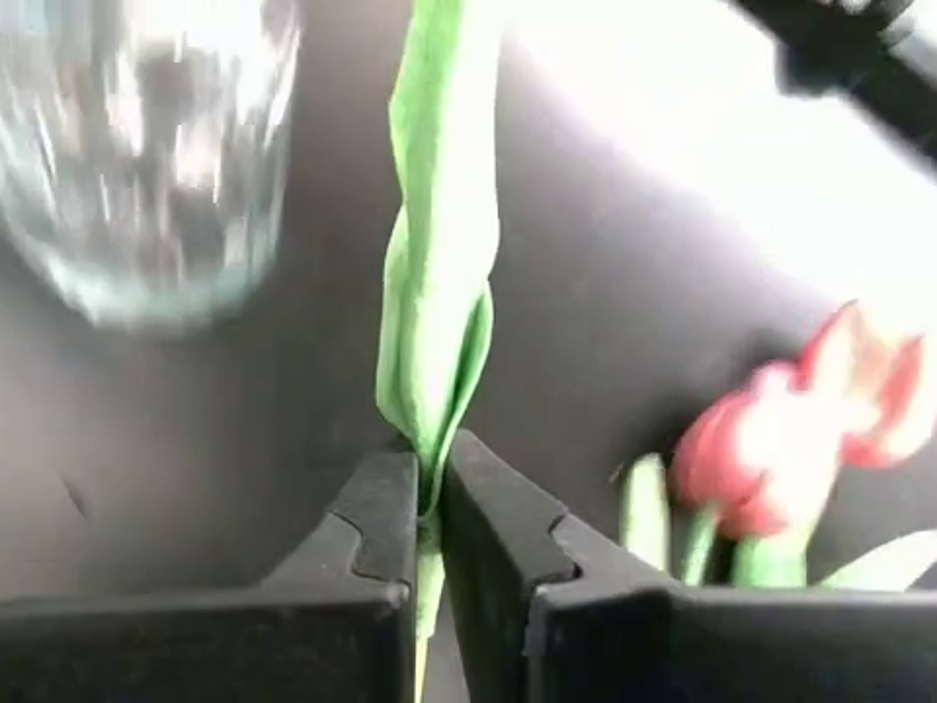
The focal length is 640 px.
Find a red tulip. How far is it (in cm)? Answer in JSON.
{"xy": [879, 368], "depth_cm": 18.0}
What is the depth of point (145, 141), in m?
0.178
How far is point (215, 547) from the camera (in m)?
0.160
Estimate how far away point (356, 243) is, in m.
0.184
